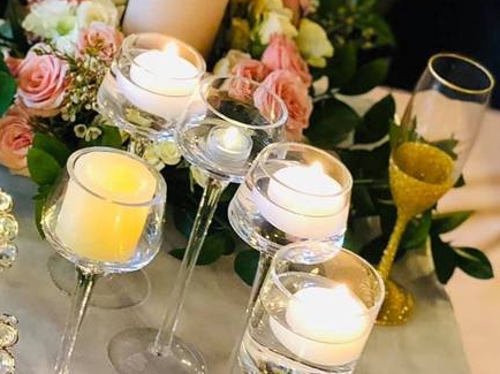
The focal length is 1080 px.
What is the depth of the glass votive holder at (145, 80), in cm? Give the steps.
Endpoints: (174, 38), (127, 133)
Actual size ≈ 8.5 cm
Size in the image = √((174 - 127)² + (133 - 38)²) = 106 px
Distance = focal length · actual size / size in the image = 1080 · 8.5 / 106 = 86.6 cm
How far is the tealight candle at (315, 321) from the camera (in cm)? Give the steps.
Endpoints: (269, 325), (373, 325)
Actual size ≈ 6.6 cm
Size in the image = 373 - 269 = 104 px
Distance = focal length · actual size / size in the image = 1080 · 6.6 / 104 = 68.5 cm
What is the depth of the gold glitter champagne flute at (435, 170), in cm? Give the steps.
Endpoints: (477, 62), (378, 324)
Actual size ≈ 26.4 cm
Size in the image = √((477 - 378)² + (324 - 62)²) = 280 px
Distance = focal length · actual size / size in the image = 1080 · 26.4 / 280 = 101.8 cm
